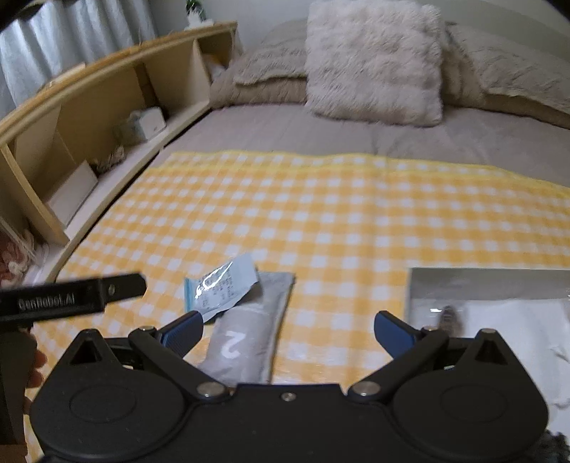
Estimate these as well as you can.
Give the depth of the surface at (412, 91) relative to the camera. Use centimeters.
About 48.1 centimeters.
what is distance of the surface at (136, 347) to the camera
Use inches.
About 3.0 inches.
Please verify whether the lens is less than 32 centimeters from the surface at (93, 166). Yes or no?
No.
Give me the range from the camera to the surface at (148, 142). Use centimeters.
About 63.8 centimeters.
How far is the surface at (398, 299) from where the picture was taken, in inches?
About 10.5 inches.
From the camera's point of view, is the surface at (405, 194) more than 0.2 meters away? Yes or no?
Yes.
